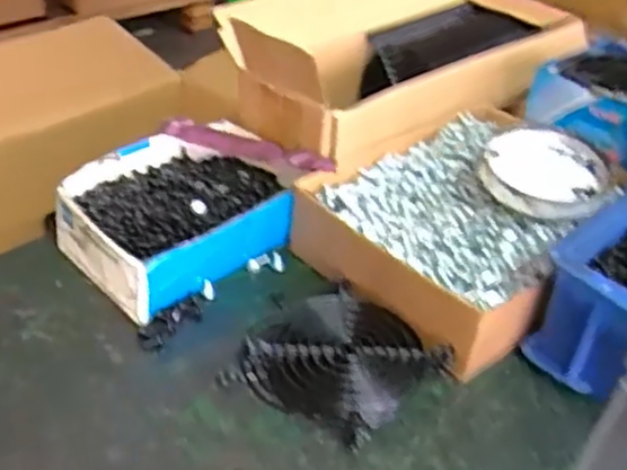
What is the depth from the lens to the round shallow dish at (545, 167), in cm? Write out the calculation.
Edges: (478, 172), (611, 173)
True size parallel to the image plane ~ 9.5 cm
Size in the image = sqrt((611 - 478)**2 + (173 - 172)**2) = 133 px
Focal length ~ 790 px
Depth = focal length * true size / size in the image = 790 * 9.5 / 133 = 56.4 cm
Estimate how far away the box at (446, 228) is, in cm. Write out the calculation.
Edges: (289, 244), (513, 124)
True size parallel to the image plane ~ 17.7 cm
Size in the image = sqrt((513 - 289)**2 + (244 - 124)**2) = 254 px
Depth = focal length * true size / size in the image = 790 * 17.7 / 254 = 55.1 cm
